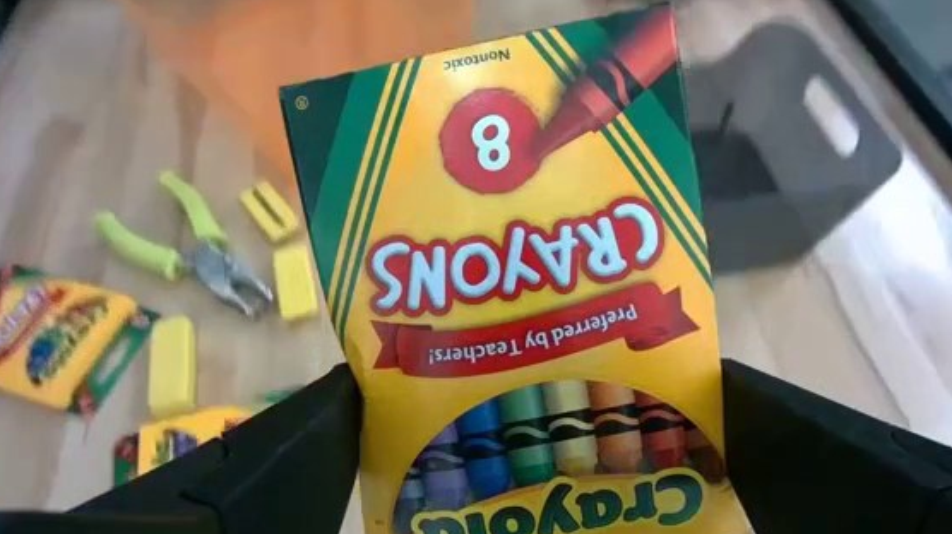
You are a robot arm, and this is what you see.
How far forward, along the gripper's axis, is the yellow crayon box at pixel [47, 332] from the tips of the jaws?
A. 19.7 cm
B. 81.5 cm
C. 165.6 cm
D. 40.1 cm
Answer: A
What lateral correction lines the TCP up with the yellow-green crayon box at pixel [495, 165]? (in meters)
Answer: Left: 0.011 m
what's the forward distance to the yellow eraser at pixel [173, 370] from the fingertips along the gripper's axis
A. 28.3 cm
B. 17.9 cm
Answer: B
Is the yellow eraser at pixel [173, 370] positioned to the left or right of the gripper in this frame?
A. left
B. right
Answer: A
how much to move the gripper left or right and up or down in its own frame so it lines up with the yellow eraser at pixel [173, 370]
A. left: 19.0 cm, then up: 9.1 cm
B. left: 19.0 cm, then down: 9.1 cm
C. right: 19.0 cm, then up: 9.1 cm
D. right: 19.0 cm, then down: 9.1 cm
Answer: B
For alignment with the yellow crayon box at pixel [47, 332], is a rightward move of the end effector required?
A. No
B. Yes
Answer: A
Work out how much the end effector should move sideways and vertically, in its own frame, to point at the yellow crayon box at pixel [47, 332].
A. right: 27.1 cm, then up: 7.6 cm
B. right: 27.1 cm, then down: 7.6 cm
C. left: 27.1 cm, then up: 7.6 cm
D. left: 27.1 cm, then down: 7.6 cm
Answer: D
